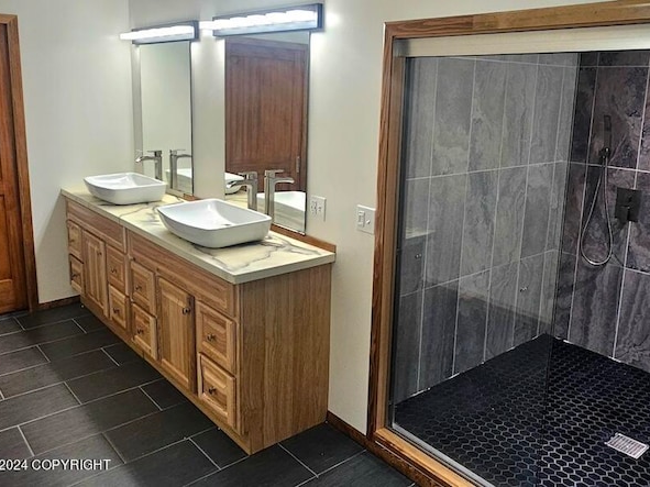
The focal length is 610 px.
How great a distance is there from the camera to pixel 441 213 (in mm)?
2977

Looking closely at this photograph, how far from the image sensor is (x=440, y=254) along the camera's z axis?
305 cm

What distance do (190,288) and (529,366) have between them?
1939 mm

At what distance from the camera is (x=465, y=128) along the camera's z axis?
9.77 feet

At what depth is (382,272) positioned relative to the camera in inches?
102

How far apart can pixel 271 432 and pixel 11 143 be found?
272 cm

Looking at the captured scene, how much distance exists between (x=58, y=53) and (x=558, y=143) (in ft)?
10.7

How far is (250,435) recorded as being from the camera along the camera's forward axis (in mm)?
2742

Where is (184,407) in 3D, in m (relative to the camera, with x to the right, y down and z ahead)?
(-0.72, 0.84, 3.15)

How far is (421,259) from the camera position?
291 centimetres

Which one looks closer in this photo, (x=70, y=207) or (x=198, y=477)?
(x=198, y=477)

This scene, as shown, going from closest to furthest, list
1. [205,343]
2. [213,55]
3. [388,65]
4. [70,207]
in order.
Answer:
1. [388,65]
2. [205,343]
3. [213,55]
4. [70,207]

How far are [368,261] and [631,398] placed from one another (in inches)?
69.8

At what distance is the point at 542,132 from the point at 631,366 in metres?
1.50

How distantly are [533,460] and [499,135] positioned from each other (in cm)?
159

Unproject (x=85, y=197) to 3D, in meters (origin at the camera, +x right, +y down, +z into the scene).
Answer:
(-1.59, -0.31, 4.09)

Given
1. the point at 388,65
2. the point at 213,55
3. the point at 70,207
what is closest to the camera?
the point at 388,65

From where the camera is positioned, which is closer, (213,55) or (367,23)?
(367,23)

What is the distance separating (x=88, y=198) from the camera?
4055mm

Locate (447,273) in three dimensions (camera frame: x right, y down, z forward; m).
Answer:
(0.62, 0.15, 3.12)

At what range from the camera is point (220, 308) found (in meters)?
2.68

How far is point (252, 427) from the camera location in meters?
2.74

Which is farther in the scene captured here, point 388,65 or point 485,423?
point 485,423
